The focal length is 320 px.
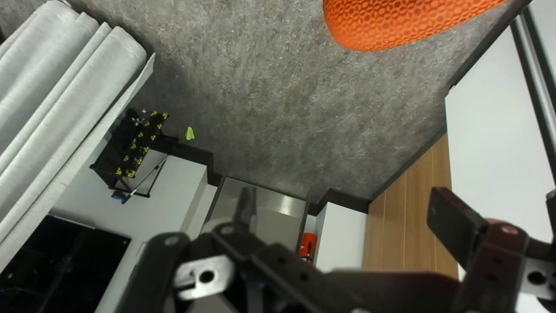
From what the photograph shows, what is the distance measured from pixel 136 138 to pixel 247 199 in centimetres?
297.9

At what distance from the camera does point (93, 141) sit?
1.89 meters

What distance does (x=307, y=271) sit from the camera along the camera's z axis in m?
0.09

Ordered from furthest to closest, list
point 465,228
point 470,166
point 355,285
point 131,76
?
point 131,76
point 470,166
point 465,228
point 355,285

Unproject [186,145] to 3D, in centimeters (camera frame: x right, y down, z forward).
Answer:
(-96.4, -12.2, 331.4)

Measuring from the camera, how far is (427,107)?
2.12 meters

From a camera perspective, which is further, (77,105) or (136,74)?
(136,74)

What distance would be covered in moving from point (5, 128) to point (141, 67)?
2.947 feet

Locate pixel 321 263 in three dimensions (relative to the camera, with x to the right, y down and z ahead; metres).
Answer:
(0.396, 1.006, 3.009)

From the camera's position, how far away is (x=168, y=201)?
9.825 feet

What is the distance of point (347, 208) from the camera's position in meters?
3.34

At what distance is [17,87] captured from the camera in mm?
1946

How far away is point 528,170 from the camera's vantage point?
99.0cm

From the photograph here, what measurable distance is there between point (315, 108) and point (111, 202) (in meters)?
2.01

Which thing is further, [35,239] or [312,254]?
[312,254]

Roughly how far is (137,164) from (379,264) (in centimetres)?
215.5

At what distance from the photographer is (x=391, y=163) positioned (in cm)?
273.4

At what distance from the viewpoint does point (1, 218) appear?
5.191ft

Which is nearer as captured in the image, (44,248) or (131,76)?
(131,76)

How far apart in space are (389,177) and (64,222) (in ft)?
9.42

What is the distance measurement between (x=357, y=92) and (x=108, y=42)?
168.0 centimetres

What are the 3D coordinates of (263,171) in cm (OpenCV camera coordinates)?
(-16.8, 14.7, 337.3)

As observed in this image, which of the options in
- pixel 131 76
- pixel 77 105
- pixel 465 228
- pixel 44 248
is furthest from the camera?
pixel 44 248
